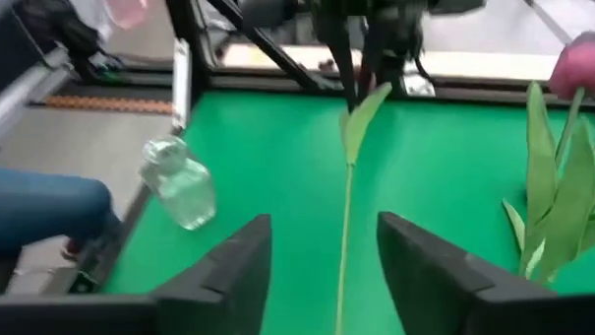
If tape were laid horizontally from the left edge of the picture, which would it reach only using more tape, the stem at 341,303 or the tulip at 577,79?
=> The tulip
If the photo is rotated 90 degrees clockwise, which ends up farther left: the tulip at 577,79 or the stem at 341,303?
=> The stem
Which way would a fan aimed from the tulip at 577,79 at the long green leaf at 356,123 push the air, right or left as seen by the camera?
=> Left
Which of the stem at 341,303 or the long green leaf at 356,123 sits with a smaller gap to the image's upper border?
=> The long green leaf
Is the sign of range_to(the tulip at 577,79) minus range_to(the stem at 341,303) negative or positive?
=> Negative
